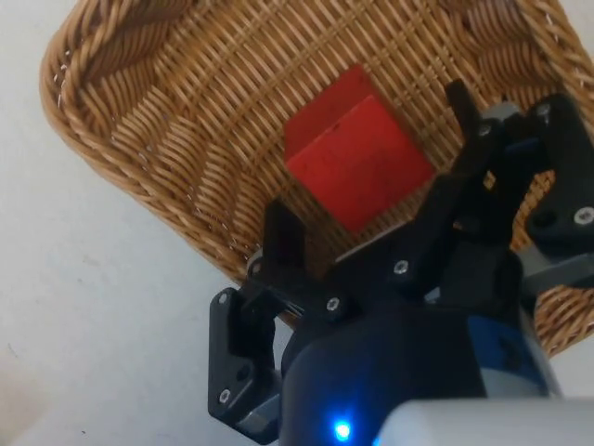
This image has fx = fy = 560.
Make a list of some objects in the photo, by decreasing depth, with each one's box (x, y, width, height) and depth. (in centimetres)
brown wicker basket: [41, 0, 553, 353], 29.0 cm
red cube: [285, 65, 148, 166], 24.2 cm

